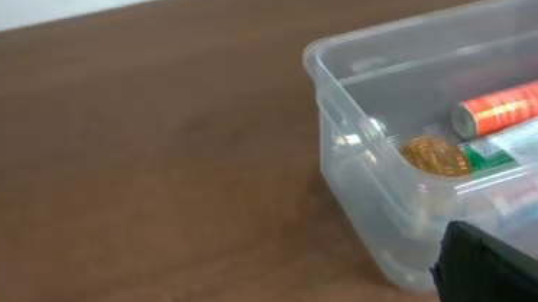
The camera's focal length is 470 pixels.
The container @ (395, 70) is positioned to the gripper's right.
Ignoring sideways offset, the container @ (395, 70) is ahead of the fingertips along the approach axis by 0.233 m.
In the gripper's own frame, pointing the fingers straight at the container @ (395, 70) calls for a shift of 0.128 m to the right and 0.065 m down.
